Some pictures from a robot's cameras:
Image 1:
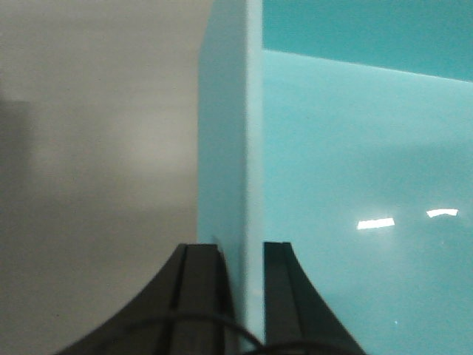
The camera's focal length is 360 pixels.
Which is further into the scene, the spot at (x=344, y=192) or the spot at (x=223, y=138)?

the spot at (x=344, y=192)

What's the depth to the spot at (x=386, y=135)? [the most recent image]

21.8 cm

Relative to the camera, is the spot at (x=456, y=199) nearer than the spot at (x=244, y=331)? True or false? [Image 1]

false

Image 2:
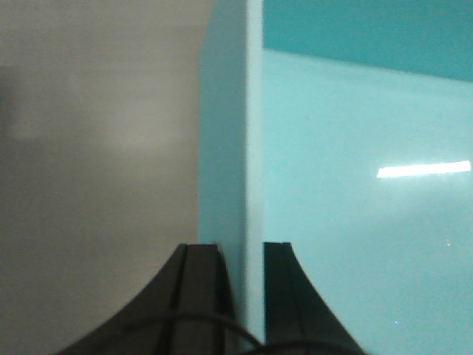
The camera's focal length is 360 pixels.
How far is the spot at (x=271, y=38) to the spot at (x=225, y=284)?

16.6 cm

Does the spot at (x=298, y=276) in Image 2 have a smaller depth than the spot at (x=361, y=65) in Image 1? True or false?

true

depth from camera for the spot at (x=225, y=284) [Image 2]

9.9 cm

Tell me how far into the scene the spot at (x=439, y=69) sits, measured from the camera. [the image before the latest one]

22.9 cm

